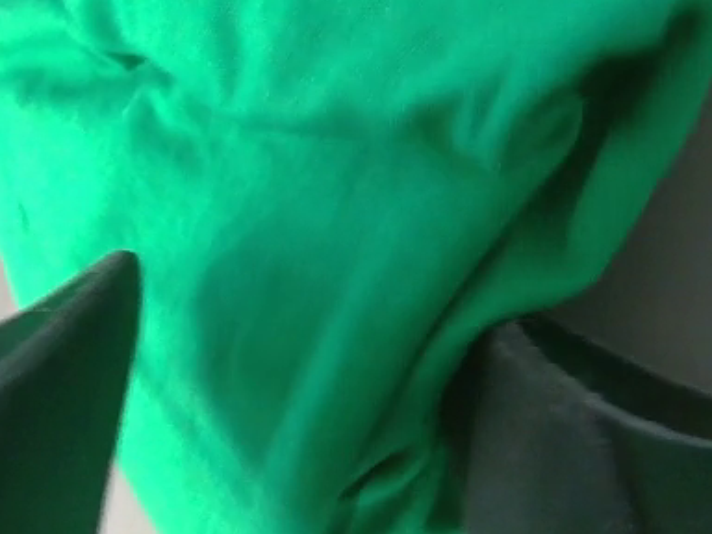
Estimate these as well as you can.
the cloth seen at 364,6 separation from fingertips ... 0.066 meters
